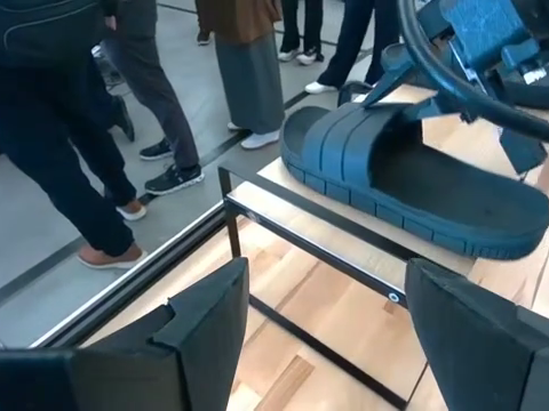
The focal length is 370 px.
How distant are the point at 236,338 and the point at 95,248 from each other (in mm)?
1497

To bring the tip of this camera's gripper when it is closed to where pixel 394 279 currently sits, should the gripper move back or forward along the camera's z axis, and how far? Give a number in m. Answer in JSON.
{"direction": "forward", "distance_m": 0.126}

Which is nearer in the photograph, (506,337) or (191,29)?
(506,337)

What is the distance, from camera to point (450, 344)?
3.11 inches

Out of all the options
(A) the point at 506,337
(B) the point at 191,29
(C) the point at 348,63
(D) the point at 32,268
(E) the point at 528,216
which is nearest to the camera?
(A) the point at 506,337

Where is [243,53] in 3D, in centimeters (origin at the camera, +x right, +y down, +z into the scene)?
(-14.5, -71.6, 175.1)

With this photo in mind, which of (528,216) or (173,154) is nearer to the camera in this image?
(528,216)

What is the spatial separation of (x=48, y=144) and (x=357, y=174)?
3.724 ft

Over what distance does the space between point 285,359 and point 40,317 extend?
55.59 inches

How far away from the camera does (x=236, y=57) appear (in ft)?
5.83

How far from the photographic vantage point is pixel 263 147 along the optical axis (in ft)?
6.36

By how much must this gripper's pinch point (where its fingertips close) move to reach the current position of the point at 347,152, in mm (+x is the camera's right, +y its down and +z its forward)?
(38, -59, 164)

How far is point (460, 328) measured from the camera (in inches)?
2.94

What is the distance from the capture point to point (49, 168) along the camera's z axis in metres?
1.16

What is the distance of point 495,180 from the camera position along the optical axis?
26.9 cm

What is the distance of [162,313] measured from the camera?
0.07m

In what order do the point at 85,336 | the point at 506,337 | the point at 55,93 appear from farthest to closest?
the point at 55,93 > the point at 85,336 > the point at 506,337

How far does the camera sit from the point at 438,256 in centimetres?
24.1

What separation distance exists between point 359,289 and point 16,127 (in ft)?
3.55

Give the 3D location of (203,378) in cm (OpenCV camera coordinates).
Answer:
(-1.3, 3.3, 7.0)

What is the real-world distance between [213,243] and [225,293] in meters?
0.39

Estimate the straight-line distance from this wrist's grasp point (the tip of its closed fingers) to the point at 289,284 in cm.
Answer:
30.5

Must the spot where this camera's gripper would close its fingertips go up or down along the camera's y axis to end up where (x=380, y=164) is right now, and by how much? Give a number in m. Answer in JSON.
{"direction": "up", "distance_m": 0.053}

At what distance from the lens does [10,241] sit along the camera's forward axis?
1713mm

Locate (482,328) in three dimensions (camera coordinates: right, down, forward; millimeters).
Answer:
(39, 23, 67)

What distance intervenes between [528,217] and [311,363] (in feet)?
0.73

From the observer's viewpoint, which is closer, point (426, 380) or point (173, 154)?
point (426, 380)
